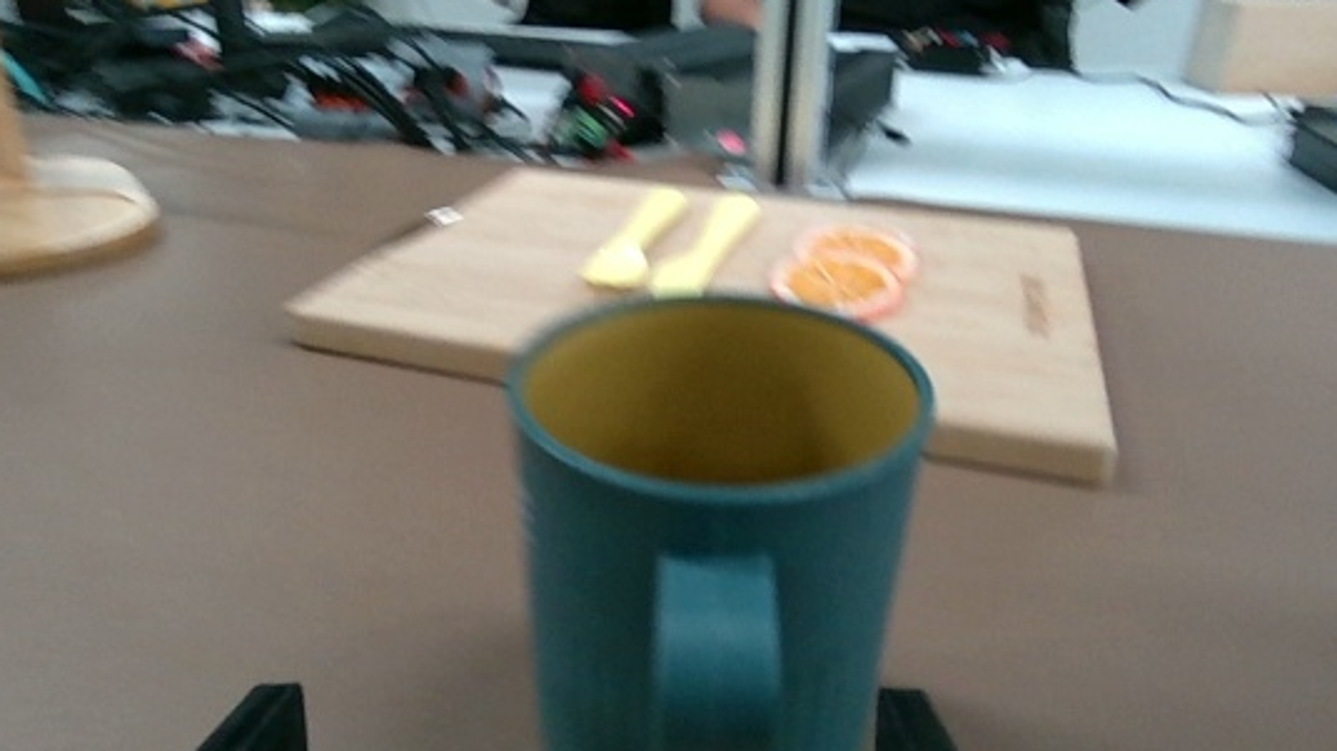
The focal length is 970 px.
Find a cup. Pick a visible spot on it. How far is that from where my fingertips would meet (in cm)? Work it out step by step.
Where the fingertips would meet: at (590, 743), depth ~ 16.4 cm
Cup: at (719, 447), depth ~ 23.3 cm
Forward = object depth - fingertip depth = 23.3 - 16.4 = 6.9 cm
Right of the fingertips ~ 2.7 cm
Down from the fingertips ~ -4.5 cm
Total distance = sqrt(forward**2 + right**2 + down**2) = sqrt(6.9**2 + 2.7**2 + (-4.5)**2) = 8.7 cm
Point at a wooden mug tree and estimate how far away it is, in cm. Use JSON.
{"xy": [26, 215], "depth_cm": 54.5}
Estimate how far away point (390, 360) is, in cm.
40.5
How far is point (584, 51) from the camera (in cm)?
86.1
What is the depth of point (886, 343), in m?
0.204
